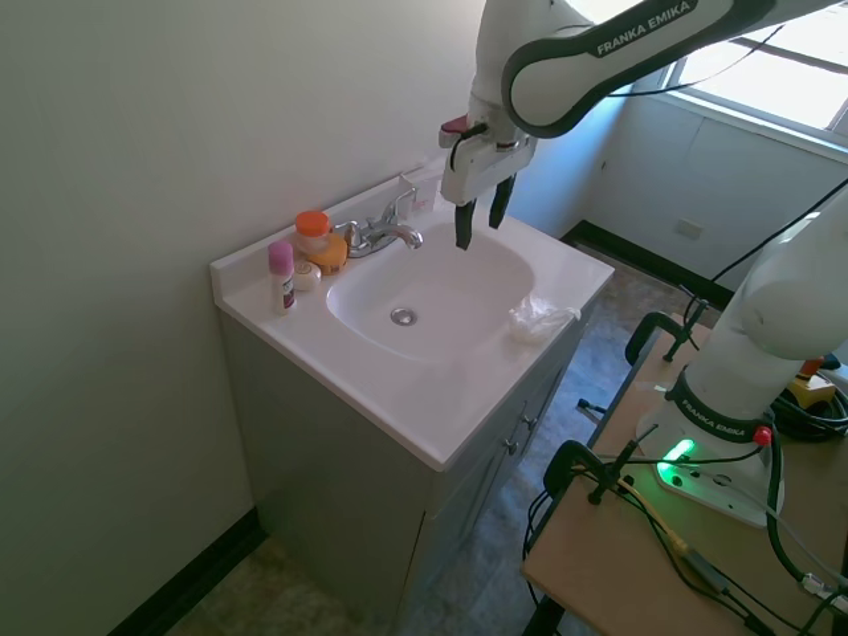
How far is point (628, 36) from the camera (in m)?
0.495
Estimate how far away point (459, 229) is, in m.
0.793
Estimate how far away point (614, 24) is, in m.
0.498
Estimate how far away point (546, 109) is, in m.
0.550
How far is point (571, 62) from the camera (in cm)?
52.4
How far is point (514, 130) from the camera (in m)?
0.687
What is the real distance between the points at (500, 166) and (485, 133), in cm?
6.7
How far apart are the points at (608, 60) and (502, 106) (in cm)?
17.9
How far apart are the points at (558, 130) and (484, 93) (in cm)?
14.6
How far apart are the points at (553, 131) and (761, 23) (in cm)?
20.1
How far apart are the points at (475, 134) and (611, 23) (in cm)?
21.5
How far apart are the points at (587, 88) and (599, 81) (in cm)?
1.2
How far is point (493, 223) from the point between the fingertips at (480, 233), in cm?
3.9
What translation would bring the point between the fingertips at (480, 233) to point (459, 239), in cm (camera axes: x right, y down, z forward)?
-3.6, 1.4, -3.4
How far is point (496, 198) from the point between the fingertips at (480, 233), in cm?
6.1
